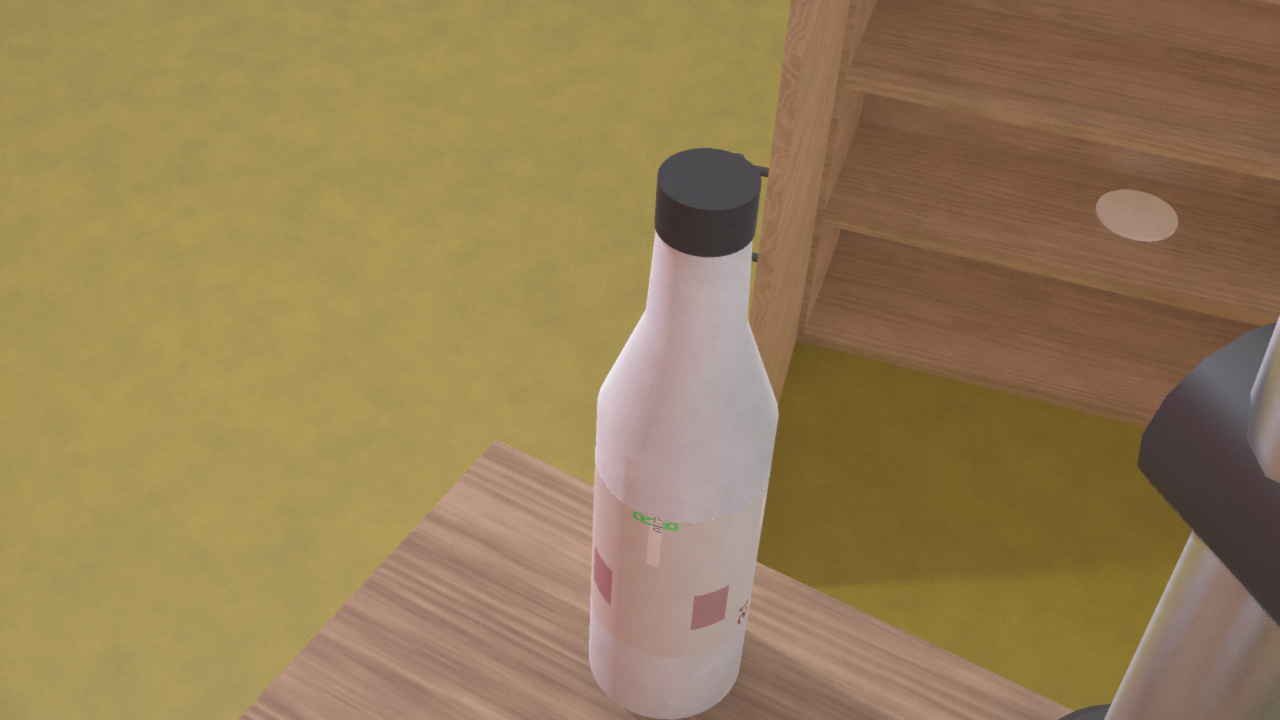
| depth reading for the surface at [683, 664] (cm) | 53.2 |
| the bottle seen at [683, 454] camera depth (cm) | 45.8 |
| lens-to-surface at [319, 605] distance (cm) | 149.5 |
